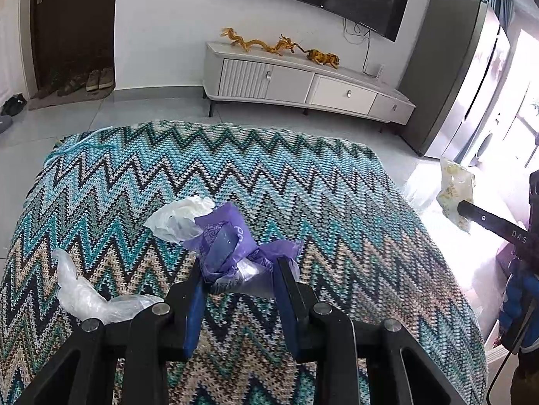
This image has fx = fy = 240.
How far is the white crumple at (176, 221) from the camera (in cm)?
24.0
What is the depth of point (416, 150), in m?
1.717
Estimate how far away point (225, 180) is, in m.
0.305
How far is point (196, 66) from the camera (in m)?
1.339
